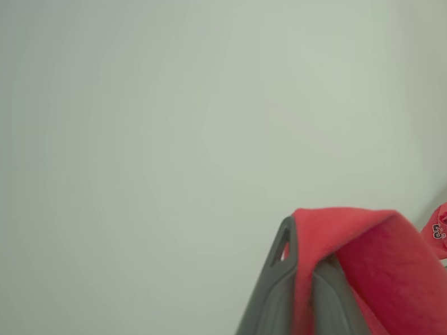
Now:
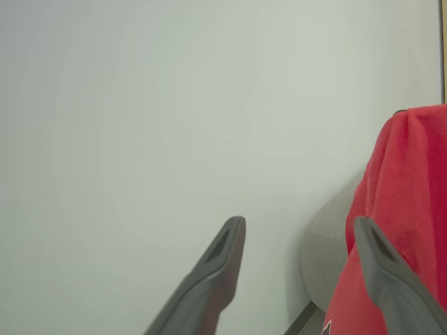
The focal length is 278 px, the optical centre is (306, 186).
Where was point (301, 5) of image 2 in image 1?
[339, 78]
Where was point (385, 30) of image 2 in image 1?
[420, 75]
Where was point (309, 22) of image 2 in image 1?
[347, 90]
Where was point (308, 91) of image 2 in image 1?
[356, 148]
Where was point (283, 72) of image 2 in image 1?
[331, 137]
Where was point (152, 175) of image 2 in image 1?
[234, 247]
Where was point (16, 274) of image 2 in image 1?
out of view
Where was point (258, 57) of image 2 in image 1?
[309, 131]
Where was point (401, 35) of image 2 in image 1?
[437, 74]
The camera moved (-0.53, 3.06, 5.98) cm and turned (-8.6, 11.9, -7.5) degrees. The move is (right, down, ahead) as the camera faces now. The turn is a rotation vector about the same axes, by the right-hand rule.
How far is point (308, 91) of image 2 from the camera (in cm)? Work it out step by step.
Same point in image 1: (356, 148)
Lens distortion: small
With the camera's turn undone = (356, 148) rotated by (8.6, -11.9, 7.5) degrees = (306, 109)
Parallax in y = 109 − 91 = 18 px
Pixels from centre = 109 − 186 = -77 px
Depth = (focal length × move down − pixels from centre × move ahead) / parallax = (278 × 3.06 − (-77) × 5.98) / 18 = (850.68 − (-460.46)) / 18 = 1311.14 / 18 = 72.8 cm
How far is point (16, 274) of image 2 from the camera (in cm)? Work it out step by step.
Same point in image 1: out of view, so can't triangulate
Estimated depth ≈ 31.4 cm
